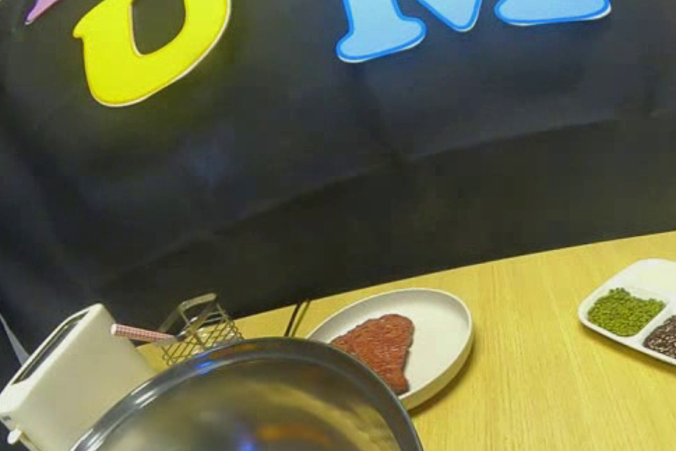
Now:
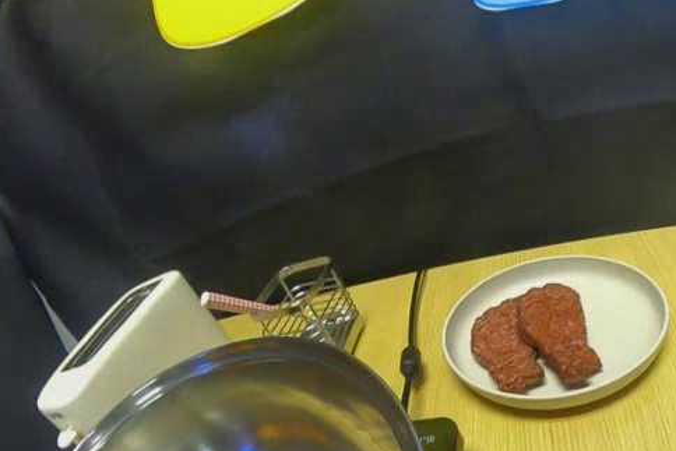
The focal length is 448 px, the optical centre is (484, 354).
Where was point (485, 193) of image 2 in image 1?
[352, 231]
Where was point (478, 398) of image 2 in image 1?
hidden
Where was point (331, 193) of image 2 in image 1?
[227, 233]
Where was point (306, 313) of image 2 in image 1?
[195, 341]
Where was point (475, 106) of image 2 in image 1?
[339, 154]
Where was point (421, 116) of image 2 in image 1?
[294, 165]
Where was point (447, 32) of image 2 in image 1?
[319, 82]
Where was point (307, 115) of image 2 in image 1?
[205, 165]
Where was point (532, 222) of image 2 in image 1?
[396, 255]
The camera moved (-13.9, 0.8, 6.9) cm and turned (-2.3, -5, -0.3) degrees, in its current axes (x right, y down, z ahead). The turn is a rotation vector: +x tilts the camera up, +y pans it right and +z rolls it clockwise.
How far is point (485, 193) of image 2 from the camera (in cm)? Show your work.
In image 1: (352, 231)
Lens distortion: too large to triangulate
Depth by eye ≈ 54.9 cm
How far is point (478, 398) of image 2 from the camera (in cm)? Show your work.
In image 1: hidden, so can't triangulate
Depth by eye ≈ 39.8 cm
